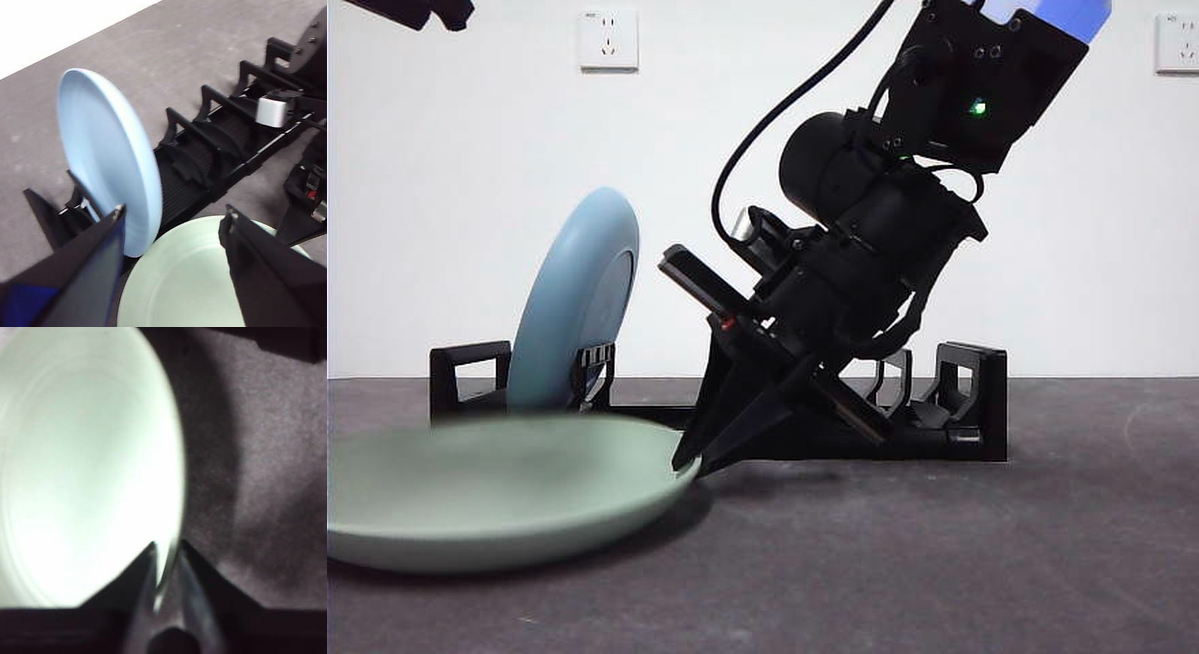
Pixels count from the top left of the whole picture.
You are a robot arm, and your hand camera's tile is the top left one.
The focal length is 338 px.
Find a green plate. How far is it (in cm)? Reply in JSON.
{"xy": [183, 282], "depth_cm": 36.8}
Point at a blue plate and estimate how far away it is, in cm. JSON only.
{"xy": [105, 156], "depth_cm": 39.8}
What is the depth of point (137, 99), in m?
0.593
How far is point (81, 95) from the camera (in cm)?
38.3
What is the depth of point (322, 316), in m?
0.062
